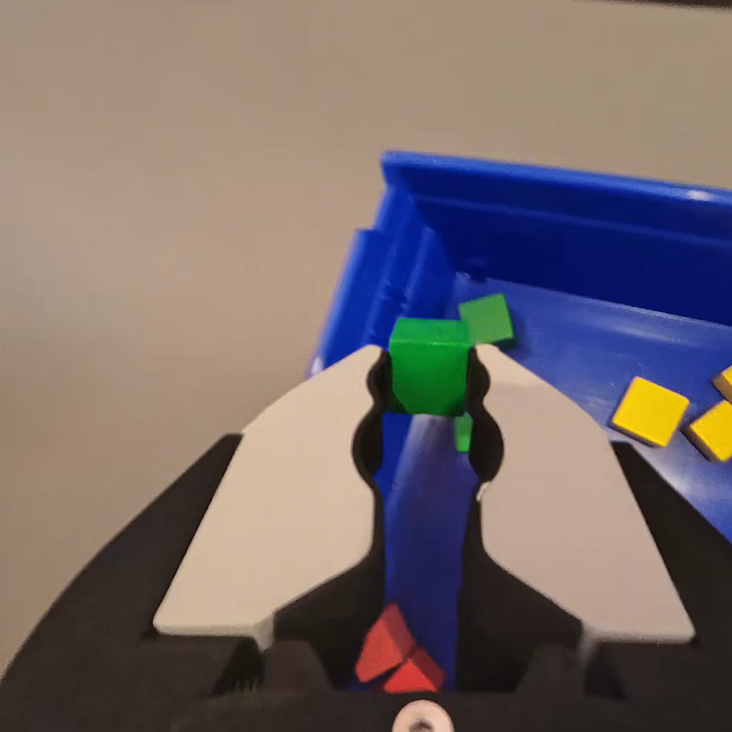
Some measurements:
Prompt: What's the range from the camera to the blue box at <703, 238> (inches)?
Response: 7.0

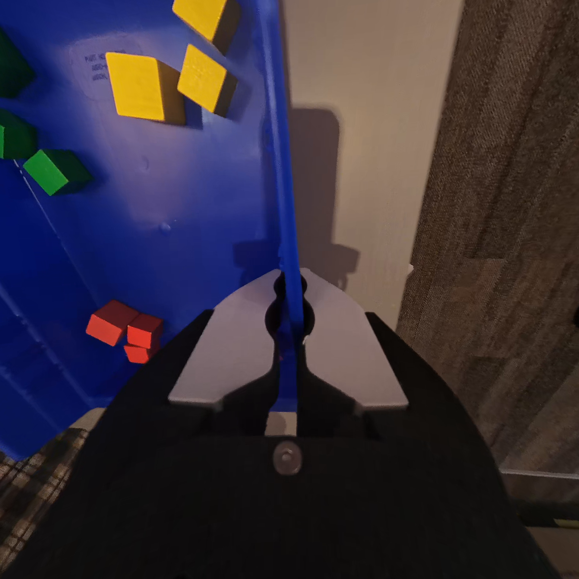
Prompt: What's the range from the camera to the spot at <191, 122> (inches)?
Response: 5.8

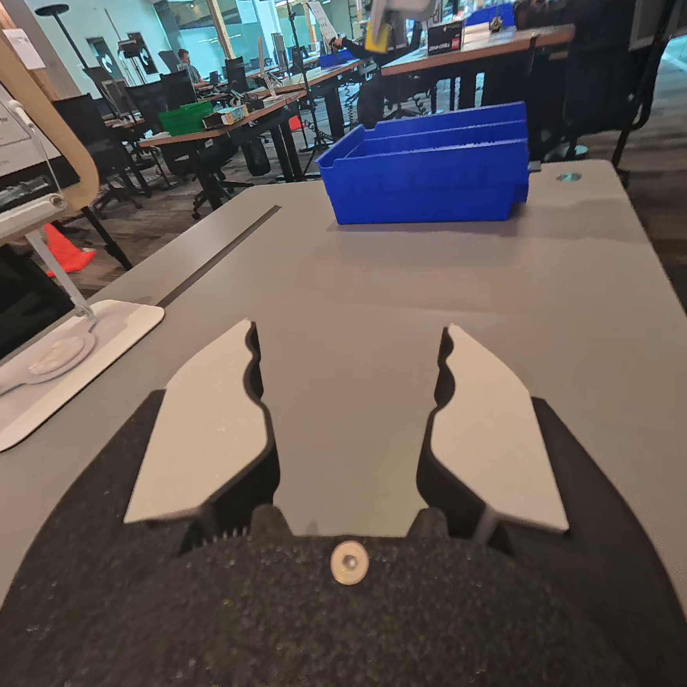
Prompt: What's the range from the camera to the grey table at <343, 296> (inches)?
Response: 15.2

